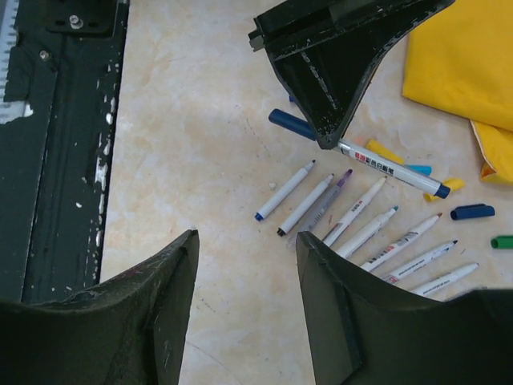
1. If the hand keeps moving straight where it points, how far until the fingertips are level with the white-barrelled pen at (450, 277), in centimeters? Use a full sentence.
Moving straight along its axis, the tool tip reaches the level of the white-barrelled pen at (450, 277) after 5.3 centimeters.
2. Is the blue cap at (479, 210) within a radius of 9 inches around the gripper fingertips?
no
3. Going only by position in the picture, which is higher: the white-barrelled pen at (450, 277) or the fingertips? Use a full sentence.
The fingertips are higher in the picture.
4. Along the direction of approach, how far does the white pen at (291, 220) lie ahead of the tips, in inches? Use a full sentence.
Measured along the approach axis, the fingertips are short of the white pen at (291, 220) by 3.9 inches.
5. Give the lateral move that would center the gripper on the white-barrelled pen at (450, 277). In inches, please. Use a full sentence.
The left-right offset of the white-barrelled pen at (450, 277) with respect to the end effector is 7.6 inches right.
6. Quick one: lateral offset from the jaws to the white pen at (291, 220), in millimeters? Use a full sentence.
In the left-right direction, the white pen at (291, 220) is displaced from the claw by 38 millimeters right.
